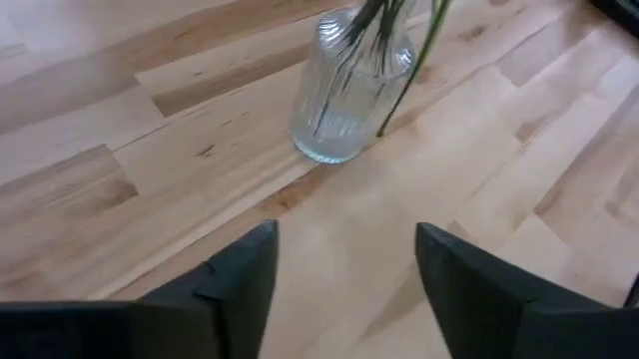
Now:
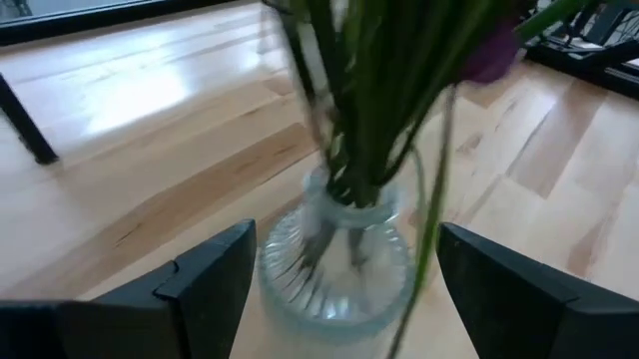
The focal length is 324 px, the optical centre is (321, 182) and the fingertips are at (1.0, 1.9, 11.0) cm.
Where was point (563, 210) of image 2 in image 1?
[528, 98]
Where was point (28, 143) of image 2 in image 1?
out of view
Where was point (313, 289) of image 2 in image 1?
[355, 53]
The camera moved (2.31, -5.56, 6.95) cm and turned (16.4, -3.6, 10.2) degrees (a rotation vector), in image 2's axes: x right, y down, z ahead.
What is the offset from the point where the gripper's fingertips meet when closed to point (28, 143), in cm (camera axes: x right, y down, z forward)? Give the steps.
Match in image 1: out of view, so can't triangulate
Depth ≈ 23.8 cm
Right of the camera ≈ -21.8 cm
Down from the camera ≈ -2.9 cm
From the fingertips = (right, down, depth) - fingertips = (-21.8, -2.9, 23.8) - (1.0, 1.9, 11.0) = (-22.8, -4.8, 12.8) cm
Between the fingers? no
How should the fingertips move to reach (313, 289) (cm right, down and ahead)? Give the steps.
Match in image 1: (355, 53)
Lens distortion: small
Without the rotation = (355, 53) rotated by (-16.4, 3.6, -10.2) degrees = (359, 146)
Disparity in y = 146 - 289 = -143 px
Pixels from centre = 146 - 182 = -36 px
Depth = (focal length × move down - pixels from centre × move ahead) / disparity = (324 × (-5.56) - (-36) × 6.95) / (-143) = (-1801.44 - (-250.2)) / (-143) = -1551.24 / (-143) = 10.8 cm
Right of the camera = (x - centre x) × depth / focal length = (313 - 321) × 10.8 / 324 = -0.3 cm
Down from the camera = (y - centre y) × depth / focal length = (289 - 182) × 10.8 / 324 = 3.6 cm
From the fingertips = (right, down, depth) - fingertips = (-0.3, 3.6, 10.8) - (1.0, 1.9, 11.0) = (-1.3, 1.7, -0.2) cm
Between the fingers? maybe
